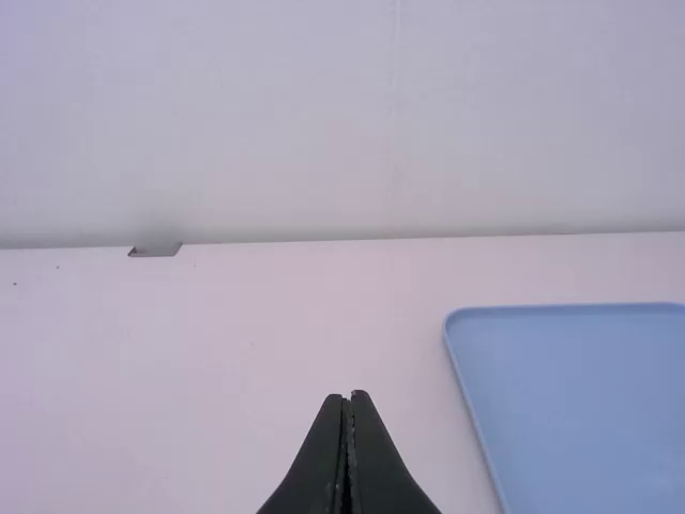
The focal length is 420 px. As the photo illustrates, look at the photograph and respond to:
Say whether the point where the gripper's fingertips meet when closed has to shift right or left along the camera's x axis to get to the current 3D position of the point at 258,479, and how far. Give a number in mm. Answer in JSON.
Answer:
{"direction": "left", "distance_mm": 59}

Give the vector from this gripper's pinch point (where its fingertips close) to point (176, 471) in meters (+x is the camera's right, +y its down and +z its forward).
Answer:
(-0.118, 0.112, 0.197)

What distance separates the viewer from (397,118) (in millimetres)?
524

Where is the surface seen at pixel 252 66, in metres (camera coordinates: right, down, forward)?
(-0.108, -0.229, 0.490)

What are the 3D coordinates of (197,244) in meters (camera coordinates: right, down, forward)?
(-0.203, -0.024, 0.581)

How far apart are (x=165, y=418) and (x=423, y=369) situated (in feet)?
0.715

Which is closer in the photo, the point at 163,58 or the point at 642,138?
the point at 163,58

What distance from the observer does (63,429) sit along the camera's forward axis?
322 millimetres

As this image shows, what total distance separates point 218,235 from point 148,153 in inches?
5.50

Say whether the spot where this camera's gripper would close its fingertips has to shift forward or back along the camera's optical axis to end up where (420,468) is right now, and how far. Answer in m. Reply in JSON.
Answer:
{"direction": "forward", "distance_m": 0.197}

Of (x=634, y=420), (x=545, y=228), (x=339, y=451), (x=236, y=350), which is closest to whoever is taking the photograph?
(x=339, y=451)

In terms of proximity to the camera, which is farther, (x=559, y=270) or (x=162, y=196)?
(x=162, y=196)

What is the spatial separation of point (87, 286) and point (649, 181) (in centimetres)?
74.4

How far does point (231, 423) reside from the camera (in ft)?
1.071

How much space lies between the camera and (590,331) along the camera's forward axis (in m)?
0.408

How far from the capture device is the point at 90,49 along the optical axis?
1.565 feet

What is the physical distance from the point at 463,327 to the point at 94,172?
0.503 meters

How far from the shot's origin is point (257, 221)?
59.1cm

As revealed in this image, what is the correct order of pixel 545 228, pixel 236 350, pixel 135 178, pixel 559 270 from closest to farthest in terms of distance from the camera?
1. pixel 236 350
2. pixel 559 270
3. pixel 135 178
4. pixel 545 228

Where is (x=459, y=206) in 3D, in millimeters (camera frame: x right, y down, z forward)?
(162, -78, 586)

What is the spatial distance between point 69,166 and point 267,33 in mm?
314

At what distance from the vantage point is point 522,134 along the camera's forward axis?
21.14 inches

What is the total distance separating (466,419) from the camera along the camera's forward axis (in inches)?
12.86

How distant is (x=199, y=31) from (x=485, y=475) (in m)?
0.517

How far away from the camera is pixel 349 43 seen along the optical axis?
48.0 centimetres

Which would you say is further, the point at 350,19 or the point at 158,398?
the point at 350,19

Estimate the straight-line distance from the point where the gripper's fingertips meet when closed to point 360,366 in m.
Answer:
0.288
